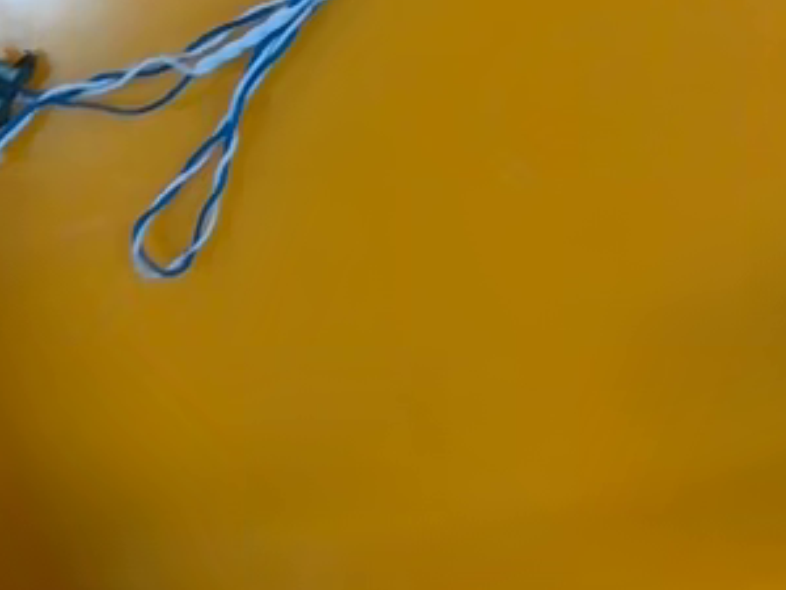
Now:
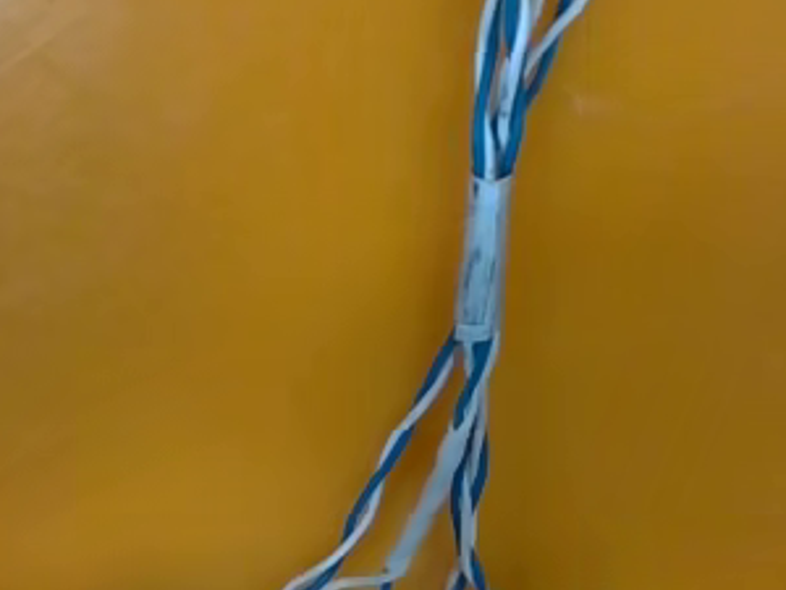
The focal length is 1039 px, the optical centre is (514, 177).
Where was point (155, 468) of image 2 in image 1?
[230, 324]
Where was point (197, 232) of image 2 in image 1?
[299, 189]
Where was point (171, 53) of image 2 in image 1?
[315, 90]
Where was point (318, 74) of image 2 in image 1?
[387, 119]
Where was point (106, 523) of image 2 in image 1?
[190, 352]
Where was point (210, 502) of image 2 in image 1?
[255, 354]
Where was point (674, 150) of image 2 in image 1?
[565, 207]
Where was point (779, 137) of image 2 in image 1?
[623, 213]
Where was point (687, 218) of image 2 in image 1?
[565, 248]
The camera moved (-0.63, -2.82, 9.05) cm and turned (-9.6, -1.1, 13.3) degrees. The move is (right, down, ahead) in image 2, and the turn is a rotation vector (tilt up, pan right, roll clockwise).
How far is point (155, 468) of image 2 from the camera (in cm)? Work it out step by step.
Match in image 1: (230, 324)
Lens distortion: small
Without the rotation = (230, 324) rotated by (9.6, 1.1, -13.3) degrees = (276, 208)
Disparity in y = 208 - 468 = -260 px
Pixels from centre = 208 - 177 = 31 px
Depth = (focal length * move down - pixels from centre * move ahead) / disparity = (1039 * (-2.82) - 31 * 9.05) / (-260) = (-2929.98 - 280.55) / (-260) = -3210.53 / (-260) = 12.3 cm
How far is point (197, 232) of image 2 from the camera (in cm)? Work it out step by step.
Match in image 1: (299, 189)
Lens distortion: small
Without the rotation = (299, 189) rotated by (9.6, 1.1, -13.3) degrees = (306, 63)
Disparity in y = 63 - 232 = -169 px
Pixels from centre = 63 - 177 = -114 px
Depth = (focal length * move down - pixels from centre * move ahead) / disparity = (1039 * (-2.82) - (-114) * 9.05) / (-169) = (-2929.98 - (-1031.7)) / (-169) = -1898.28 / (-169) = 11.2 cm
